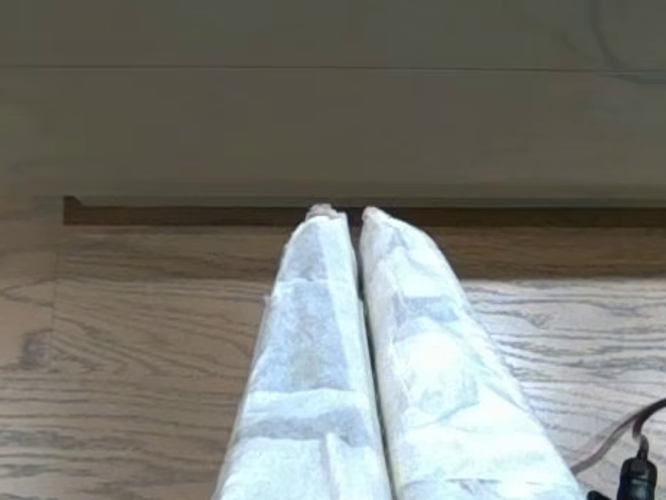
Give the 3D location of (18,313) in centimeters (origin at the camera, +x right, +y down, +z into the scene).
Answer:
(-32.1, 6.5, 93.7)

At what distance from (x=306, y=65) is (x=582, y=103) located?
0.705ft

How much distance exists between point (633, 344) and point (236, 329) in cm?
40.4

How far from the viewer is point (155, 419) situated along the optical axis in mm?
916

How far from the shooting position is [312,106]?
2.353 ft

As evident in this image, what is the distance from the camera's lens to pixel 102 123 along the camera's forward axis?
0.730 meters

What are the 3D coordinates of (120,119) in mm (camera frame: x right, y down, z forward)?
(-165, -100, 726)

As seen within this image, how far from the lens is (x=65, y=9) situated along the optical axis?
57.2 centimetres

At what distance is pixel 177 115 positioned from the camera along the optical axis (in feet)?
2.364

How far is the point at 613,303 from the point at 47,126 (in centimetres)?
59.3

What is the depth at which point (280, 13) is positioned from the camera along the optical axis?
0.583 m

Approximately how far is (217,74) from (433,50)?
149mm

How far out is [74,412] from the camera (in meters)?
0.911

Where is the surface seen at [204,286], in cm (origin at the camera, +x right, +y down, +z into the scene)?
(-13.3, 3.8, 96.3)

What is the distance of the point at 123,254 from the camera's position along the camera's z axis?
38.05 inches

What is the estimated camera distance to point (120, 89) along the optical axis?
0.676m

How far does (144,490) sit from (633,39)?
591 mm

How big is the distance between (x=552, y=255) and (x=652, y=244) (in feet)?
0.351
